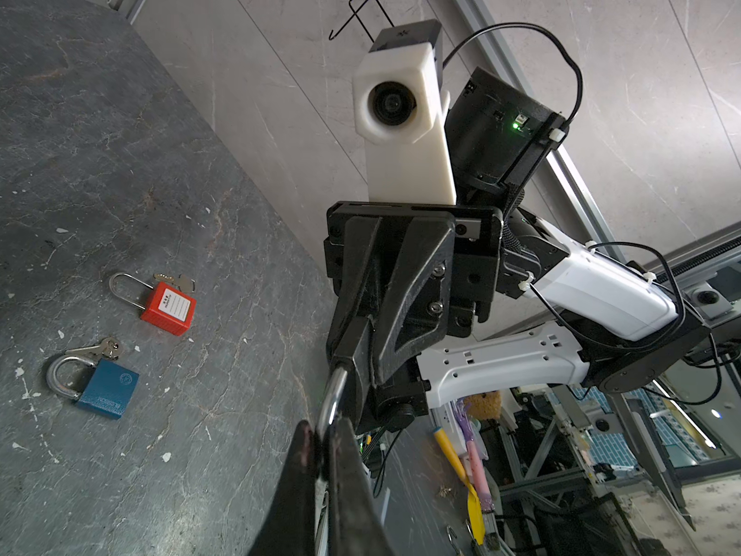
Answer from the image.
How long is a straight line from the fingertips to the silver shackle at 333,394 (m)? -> 0.014m
